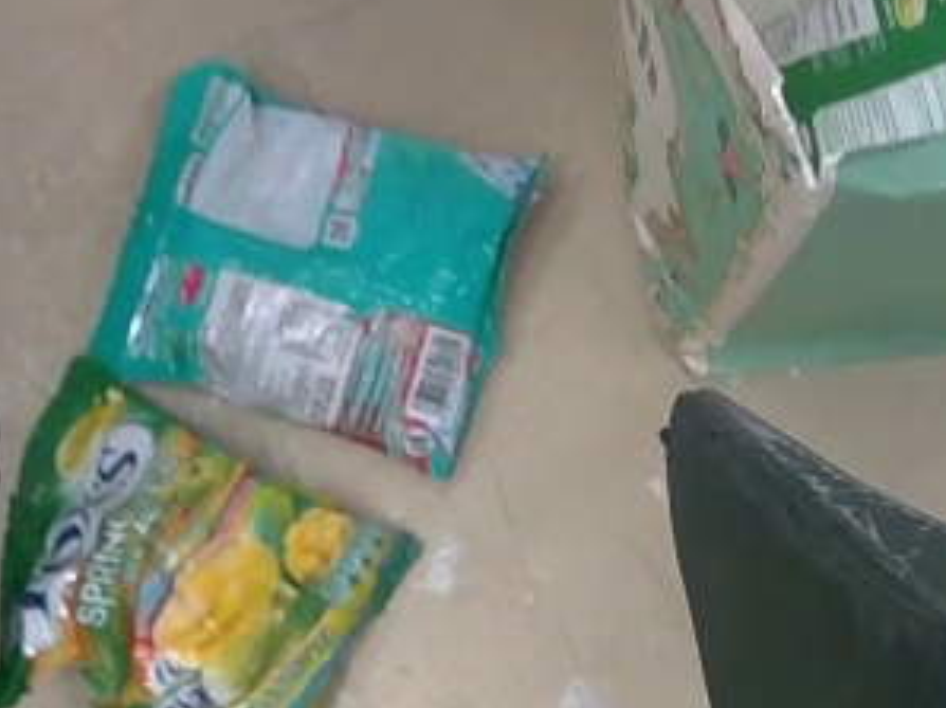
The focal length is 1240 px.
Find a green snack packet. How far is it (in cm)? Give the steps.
Pixel: (207, 598)
Endpoints: (10, 521), (322, 699)
Apparent span = √((322 − 10)² + (699 − 521)²) = 359 px
Actual span ≈ 13.2 cm
Distance from the camera = focal length × actual span ÷ apparent span = 1240 × 13.2 ÷ 359 = 45.6 cm
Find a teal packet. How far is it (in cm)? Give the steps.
Pixel: (312, 258)
Endpoints: (138, 208), (495, 319)
Apparent span = √((495 − 138)² + (319 − 208)²) = 374 px
Actual span ≈ 14.9 cm
Distance from the camera = focal length × actual span ÷ apparent span = 1240 × 14.9 ÷ 374 = 49.4 cm
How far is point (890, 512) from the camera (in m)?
0.103
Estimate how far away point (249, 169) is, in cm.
49.9
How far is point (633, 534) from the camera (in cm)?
47.2
